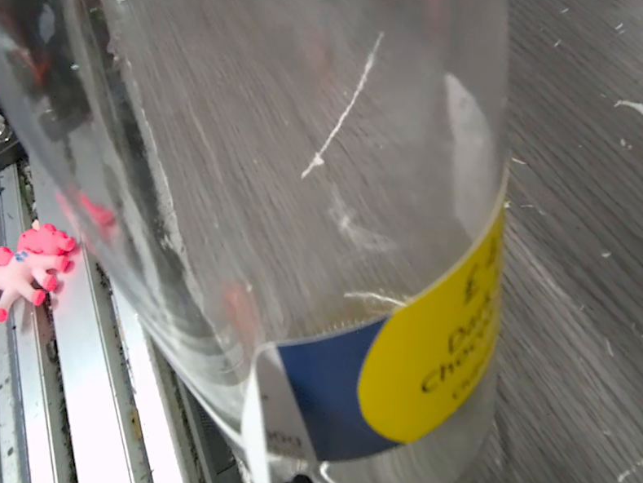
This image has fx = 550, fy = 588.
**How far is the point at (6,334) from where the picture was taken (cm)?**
23.7 cm.

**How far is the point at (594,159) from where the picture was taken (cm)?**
19.2 cm.

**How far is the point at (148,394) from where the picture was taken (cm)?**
20.9 cm.

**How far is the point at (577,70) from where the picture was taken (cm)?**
20.7 cm.

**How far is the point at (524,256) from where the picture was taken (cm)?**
18.7 cm.

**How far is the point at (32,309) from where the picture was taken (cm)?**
24.2 cm.

